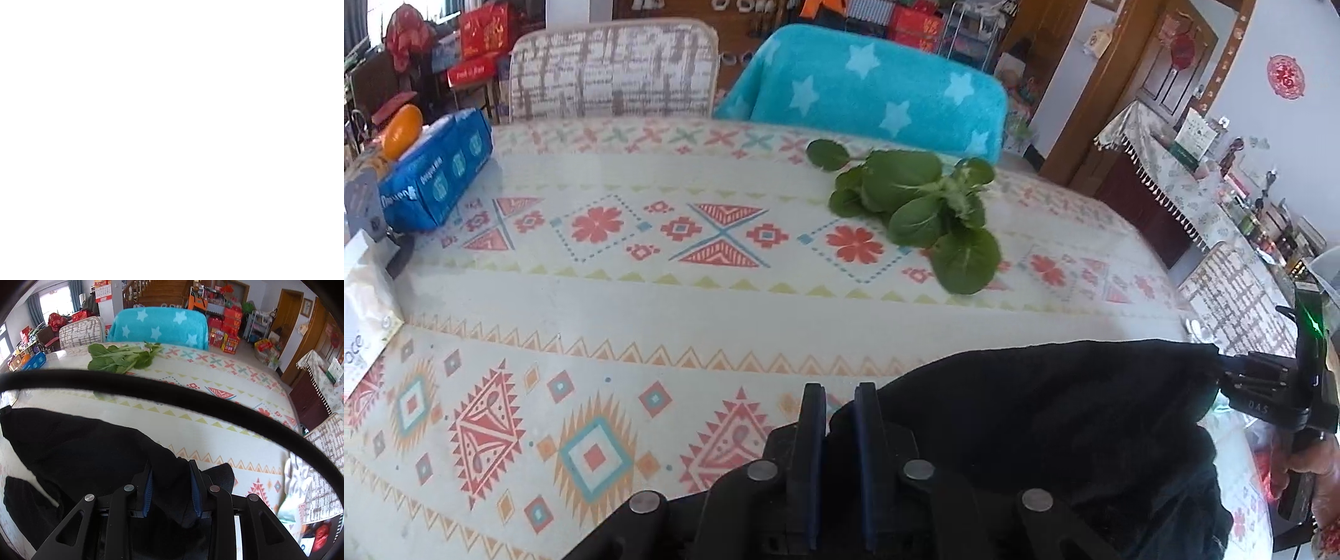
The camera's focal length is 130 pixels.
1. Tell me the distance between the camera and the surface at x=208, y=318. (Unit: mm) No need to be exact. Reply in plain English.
That's 1778mm.
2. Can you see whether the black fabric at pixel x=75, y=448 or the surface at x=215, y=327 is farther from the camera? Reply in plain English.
It would be the surface at x=215, y=327.
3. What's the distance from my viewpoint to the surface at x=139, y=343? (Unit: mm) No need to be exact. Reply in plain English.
It's about 426mm away.
